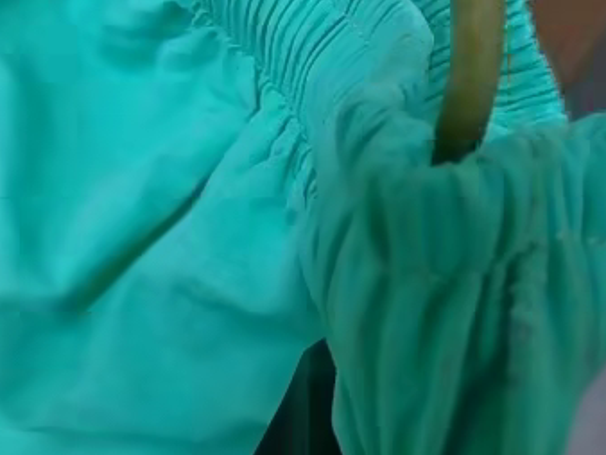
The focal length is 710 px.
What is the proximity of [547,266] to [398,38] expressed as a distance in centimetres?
4.8

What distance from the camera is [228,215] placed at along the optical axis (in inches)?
4.66

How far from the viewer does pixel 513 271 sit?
0.061 m

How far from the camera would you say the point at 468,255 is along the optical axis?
0.196 feet

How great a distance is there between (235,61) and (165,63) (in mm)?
16

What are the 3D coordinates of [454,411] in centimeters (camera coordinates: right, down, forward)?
(1.3, 1.6, 6.0)

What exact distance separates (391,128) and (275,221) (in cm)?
4.7

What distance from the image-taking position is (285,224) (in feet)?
0.374

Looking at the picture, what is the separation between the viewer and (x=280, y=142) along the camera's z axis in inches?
4.76

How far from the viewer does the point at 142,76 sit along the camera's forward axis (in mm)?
141

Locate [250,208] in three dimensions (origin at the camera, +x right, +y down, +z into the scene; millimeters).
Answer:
(-9, -3, 117)

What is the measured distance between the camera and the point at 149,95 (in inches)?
5.44

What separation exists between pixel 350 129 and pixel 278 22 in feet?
0.174

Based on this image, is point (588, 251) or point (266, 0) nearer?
point (588, 251)

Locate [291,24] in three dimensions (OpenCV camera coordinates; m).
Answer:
(-0.002, -0.032, 0.117)

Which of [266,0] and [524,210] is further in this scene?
[266,0]

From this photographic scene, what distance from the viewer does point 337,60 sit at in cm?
10.8

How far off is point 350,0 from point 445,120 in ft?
0.145

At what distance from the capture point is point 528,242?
61 mm

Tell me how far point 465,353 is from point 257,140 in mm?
72
